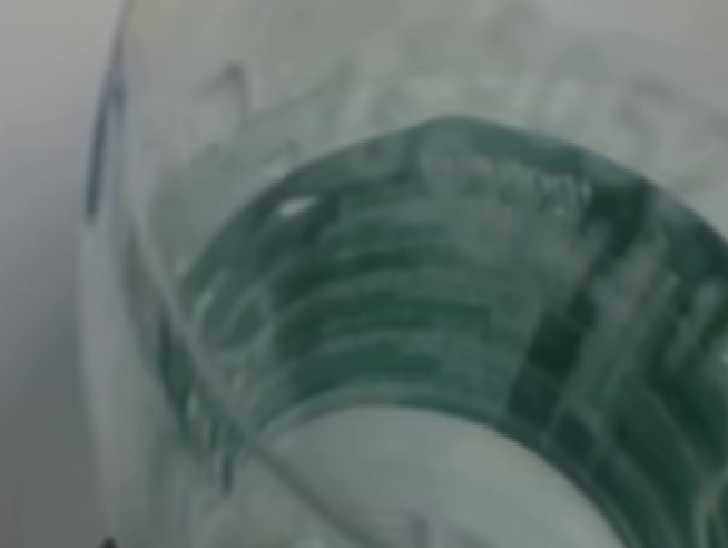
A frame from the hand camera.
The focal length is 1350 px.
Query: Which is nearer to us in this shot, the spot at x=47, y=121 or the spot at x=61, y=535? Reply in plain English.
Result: The nearer to the camera, of the spot at x=47, y=121 and the spot at x=61, y=535, is the spot at x=61, y=535.
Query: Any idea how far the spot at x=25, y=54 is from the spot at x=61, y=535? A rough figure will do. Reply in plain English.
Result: The distance of the spot at x=25, y=54 from the spot at x=61, y=535 is about 0.13 m.
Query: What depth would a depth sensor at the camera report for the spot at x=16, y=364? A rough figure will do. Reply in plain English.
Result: The spot at x=16, y=364 lies at roughly 0.27 m from the camera.
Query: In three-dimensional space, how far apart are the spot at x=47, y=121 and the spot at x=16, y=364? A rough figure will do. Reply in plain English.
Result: The real-world distance between the spot at x=47, y=121 and the spot at x=16, y=364 is approximately 0.07 m.
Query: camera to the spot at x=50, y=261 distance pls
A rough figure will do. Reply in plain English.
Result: The camera sees the spot at x=50, y=261 at a depth of 0.29 m.
